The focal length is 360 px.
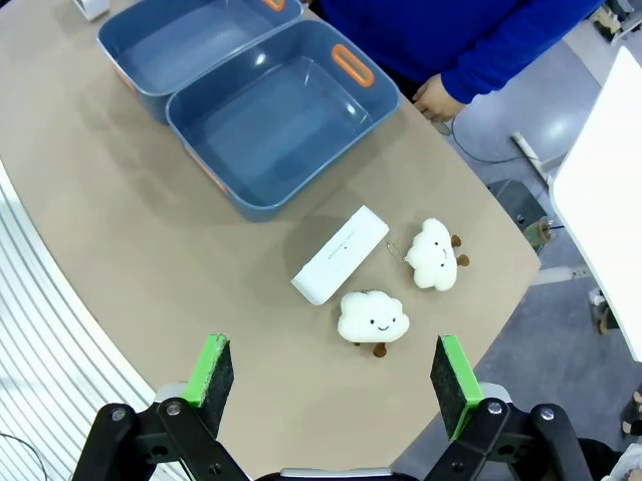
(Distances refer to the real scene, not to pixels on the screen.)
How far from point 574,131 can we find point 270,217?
2.41 meters

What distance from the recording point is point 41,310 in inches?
20.49

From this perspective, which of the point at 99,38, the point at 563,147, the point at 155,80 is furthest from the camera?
the point at 563,147

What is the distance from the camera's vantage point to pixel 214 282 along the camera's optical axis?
0.47 m

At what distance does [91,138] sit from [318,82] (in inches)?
14.42

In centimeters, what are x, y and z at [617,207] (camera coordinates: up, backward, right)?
(9.0, -71.2, 76.1)

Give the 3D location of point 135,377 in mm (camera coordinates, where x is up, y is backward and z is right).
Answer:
(-236, -546, -323)

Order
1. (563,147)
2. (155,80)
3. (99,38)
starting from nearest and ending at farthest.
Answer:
(99,38)
(155,80)
(563,147)

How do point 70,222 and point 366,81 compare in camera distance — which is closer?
point 70,222

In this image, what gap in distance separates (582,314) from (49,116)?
2.38m

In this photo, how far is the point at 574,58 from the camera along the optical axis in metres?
2.19

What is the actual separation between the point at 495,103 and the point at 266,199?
1.85 meters

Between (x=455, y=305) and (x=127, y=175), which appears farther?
(x=455, y=305)

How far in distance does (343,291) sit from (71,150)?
0.46m

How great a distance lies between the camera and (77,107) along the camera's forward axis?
1.520 ft

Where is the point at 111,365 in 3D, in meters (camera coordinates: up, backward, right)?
(-0.217, -0.540, -0.369)

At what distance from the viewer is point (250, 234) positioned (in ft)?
1.60

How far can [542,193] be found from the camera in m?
1.75

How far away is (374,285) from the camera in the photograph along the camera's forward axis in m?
0.51

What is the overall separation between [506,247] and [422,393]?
0.947ft

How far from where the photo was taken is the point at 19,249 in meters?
0.53

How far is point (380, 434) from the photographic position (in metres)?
0.47

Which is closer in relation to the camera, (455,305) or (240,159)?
(240,159)
